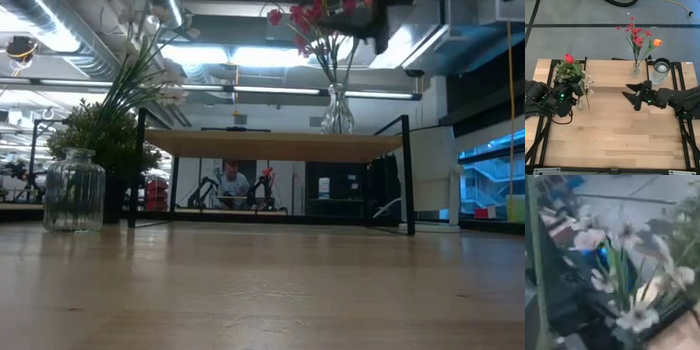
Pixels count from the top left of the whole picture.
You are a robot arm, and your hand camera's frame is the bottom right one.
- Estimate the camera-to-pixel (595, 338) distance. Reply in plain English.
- Close to 24.6 in.
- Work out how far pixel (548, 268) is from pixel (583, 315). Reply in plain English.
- 3.9 in
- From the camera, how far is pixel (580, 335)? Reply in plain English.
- It's 24.4 in away.
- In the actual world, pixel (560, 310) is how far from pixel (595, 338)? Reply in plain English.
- Looks like 3.3 in.
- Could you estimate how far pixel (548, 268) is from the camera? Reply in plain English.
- Depth: 23.1 in.
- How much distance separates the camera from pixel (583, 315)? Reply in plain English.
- It's roughly 23.6 in from the lens.
